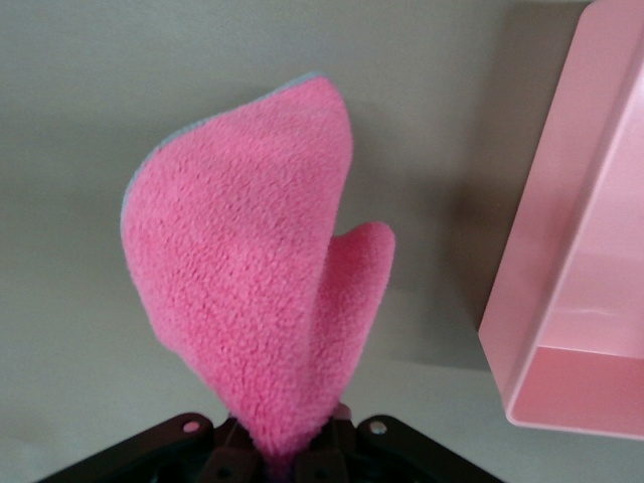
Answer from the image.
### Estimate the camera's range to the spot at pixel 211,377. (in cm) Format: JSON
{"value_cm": 11.0}

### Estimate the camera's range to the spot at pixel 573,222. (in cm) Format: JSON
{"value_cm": 25.2}

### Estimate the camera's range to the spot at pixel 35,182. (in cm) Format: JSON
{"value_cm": 34.7}

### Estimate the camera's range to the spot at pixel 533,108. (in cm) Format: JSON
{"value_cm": 31.3}

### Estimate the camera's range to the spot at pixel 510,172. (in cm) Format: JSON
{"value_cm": 33.4}

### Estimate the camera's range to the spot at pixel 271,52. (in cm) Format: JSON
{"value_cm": 30.3}

